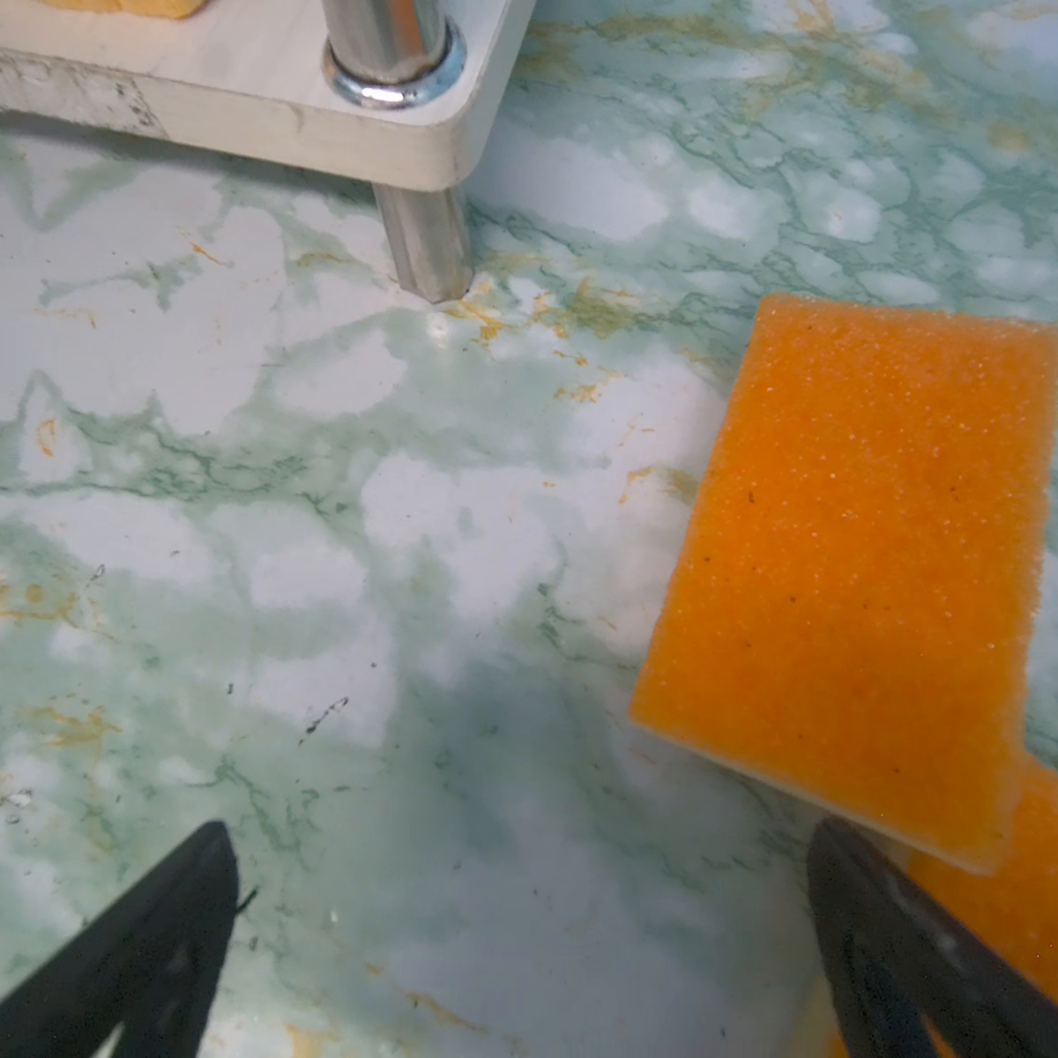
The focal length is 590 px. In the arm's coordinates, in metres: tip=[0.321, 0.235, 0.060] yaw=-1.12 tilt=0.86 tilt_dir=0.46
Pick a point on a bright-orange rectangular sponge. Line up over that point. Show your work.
Bright-orange rectangular sponge: pixel (836, 663)
Where the gripper would land: (516, 825)
Error right in the image ≈ 0.065 m
Error up in the image ≈ 0.029 m
Image right, in the arm's axes = (cos(yaw), sin(yaw)) = (cos(-1.12), sin(-1.12)) = (0.436, -0.900)
Image up, in the arm's axes = (-sin(yaw), cos(yaw)) = (0.900, 0.436)
Move = error right × image right + error up × image up = 0.065 × (0.436, -0.900) + 0.029 × (0.900, 0.436) = (0.054, -0.046) m
New position = tip + move = (0.321, 0.235) + (0.054, -0.046) = (0.375, 0.189) m
Length of the move = √(0.054² + (-0.046)²) = 0.071 m
Lined up before the move (within 0.02 m)? 0.071 ≥ 0.02, so no
